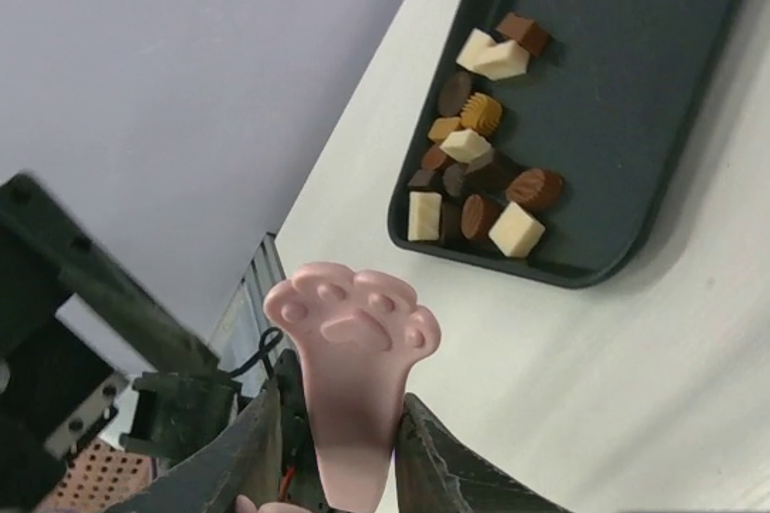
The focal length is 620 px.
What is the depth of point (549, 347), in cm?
35.4
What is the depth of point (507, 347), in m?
0.381
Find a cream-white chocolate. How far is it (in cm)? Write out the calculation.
Position in the image: (516, 232)
Opposite edges: (500, 251), (530, 215)
Size in the image = √((530 - 500)² + (251 - 215)²) = 47 px
Real size ≈ 2.8 cm
Distance from the camera = focal length · real size / size in the image = 620 · 2.8 / 47 = 36.9 cm
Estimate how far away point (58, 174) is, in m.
0.676
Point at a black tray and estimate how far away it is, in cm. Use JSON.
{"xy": [604, 98], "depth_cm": 36.2}
